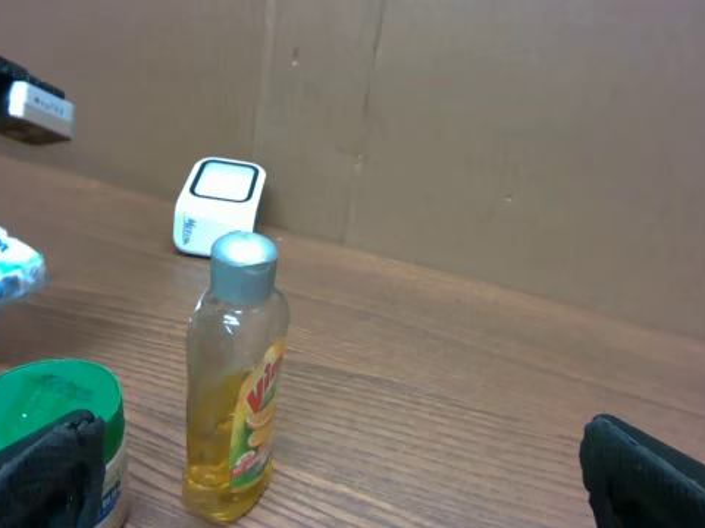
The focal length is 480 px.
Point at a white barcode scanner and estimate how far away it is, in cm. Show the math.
Pixel: (219, 198)
Edge pixels: (177, 198), (254, 216)
Span in the image = √((254 − 177)² + (216 − 198)²) = 79 px
True span ≈ 9.0 cm
Distance from the camera = focal length × true span / span in the image = 480 × 9.0 / 79 = 54.7 cm
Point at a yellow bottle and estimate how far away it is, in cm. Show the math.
Pixel: (243, 313)
Edge pixels: (189, 371), (276, 381)
Span in the image = √((276 − 189)² + (381 − 371)²) = 88 px
True span ≈ 4.3 cm
Distance from the camera = focal length × true span / span in the image = 480 × 4.3 / 88 = 23.5 cm
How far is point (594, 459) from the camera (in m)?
0.090
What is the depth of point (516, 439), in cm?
37.1
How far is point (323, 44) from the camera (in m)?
0.573
